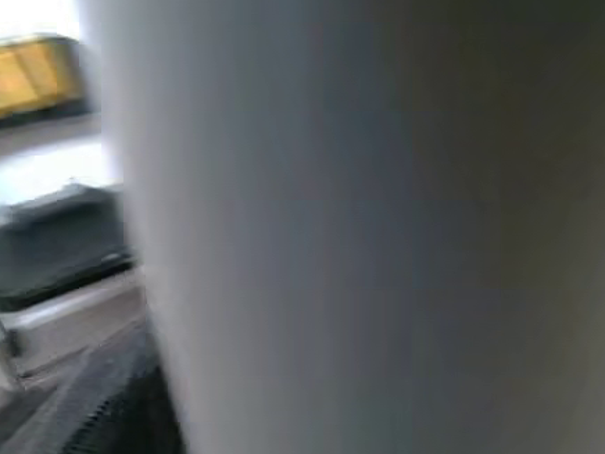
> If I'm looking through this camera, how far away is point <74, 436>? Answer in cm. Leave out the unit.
6.3
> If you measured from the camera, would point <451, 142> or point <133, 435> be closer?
point <451, 142>
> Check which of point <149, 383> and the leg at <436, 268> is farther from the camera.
point <149, 383>
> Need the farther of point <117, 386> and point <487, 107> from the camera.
point <117, 386>
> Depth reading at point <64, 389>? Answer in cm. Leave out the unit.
7.4
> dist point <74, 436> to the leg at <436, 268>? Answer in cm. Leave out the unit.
4.5
